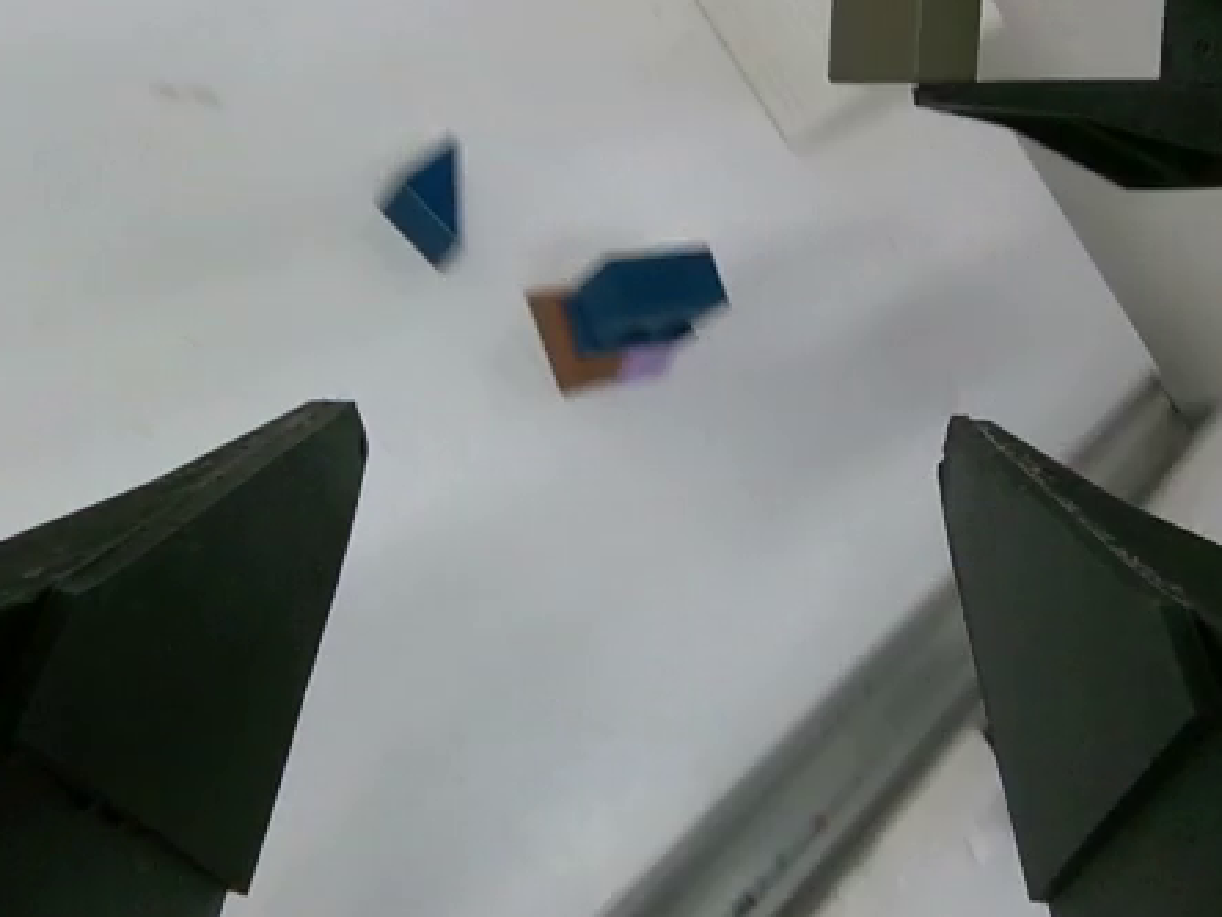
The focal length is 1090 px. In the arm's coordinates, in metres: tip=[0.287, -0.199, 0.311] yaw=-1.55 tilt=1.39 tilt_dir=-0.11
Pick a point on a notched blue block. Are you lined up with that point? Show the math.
Notched blue block: pixel (637, 301)
Going straight down, the gripper lands at: (178, 688)
Error right in the image ≈ 0.140 m
Error up in the image ≈ 0.165 m
Image right, in the arm's axes = (cos(yaw), sin(yaw)) = (cos(-1.55), sin(-1.55)) = (0.021, -1.000)
Image up, in the arm's axes = (-sin(yaw), cos(yaw)) = (1.000, 0.021)
Move = error right × image right + error up × image up = 0.140 × (0.021, -1.000) + 0.165 × (1.000, 0.021) = (0.168, -0.137) m
Goal = tip + move = (0.287, -0.199) + (0.168, -0.137) = (0.455, -0.336) m
Length of the move = √(0.168² + (-0.137)²) = 0.217 m
Lined up (within 0.02 m)? 0.217 ≥ 0.02, so no
